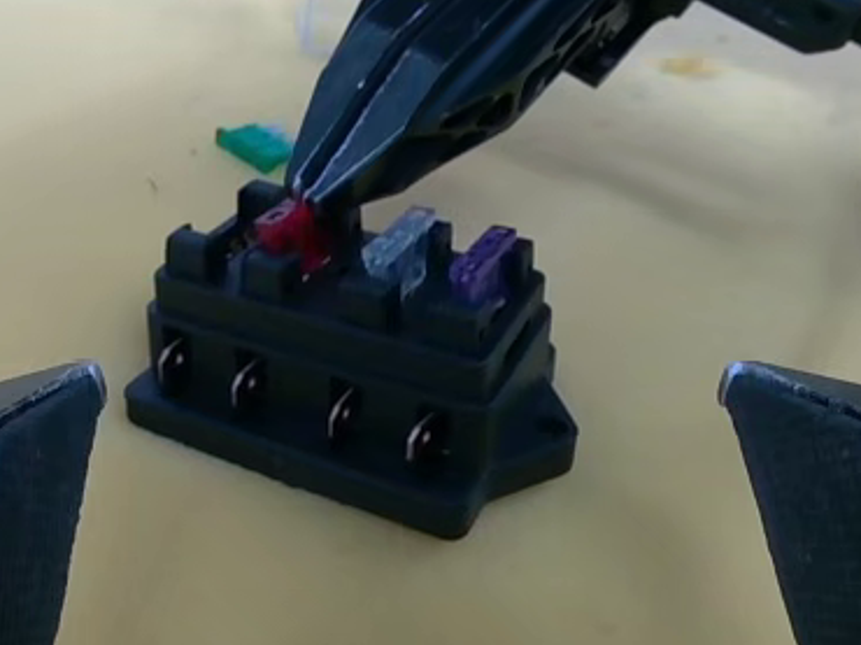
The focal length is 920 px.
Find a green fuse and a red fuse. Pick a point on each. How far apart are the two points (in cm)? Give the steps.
Green fuse: pixel (264, 147), depth ~ 22.8 cm
Red fuse: pixel (289, 229), depth ~ 15.3 cm
Difference in the image plane ~ 2.9 cm
Depth difference = 22.8 - 15.3 = 7.5 cm
Straight-line distance = sqrt(difference in the image plane**2 + depth difference**2) = sqrt(2.9**2 + 7.5**2) = 8.0 cm
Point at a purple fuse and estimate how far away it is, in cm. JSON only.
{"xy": [475, 275], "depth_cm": 14.4}
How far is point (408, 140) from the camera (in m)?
0.158
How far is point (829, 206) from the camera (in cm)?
23.6
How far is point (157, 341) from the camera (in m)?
0.158
